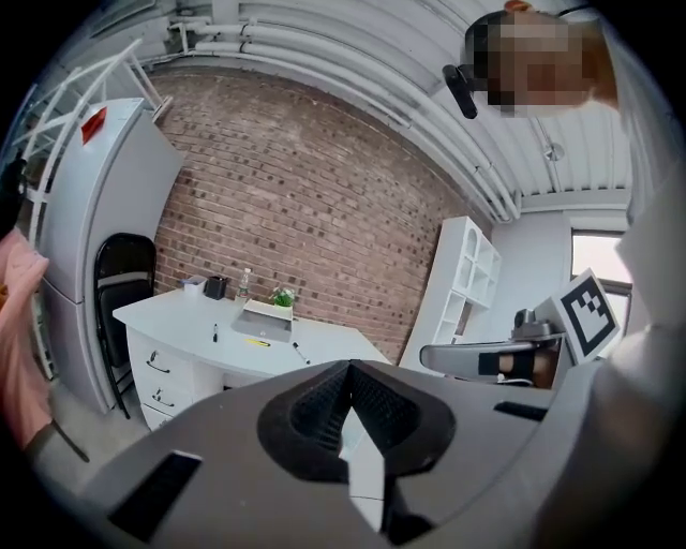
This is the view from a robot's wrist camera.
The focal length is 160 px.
Of the spot at (428, 160) and the spot at (285, 353), the one sitting further away is the spot at (428, 160).
Seen from the camera, the spot at (473, 235) lies at a depth of 1233 mm.
The spot at (279, 332) lies at roughly 644 mm from the camera.
Of the spot at (328, 271) and the spot at (263, 235), the one in front from the camera's view is the spot at (263, 235).
From the lens, the spot at (486, 209) is about 1729 mm away.
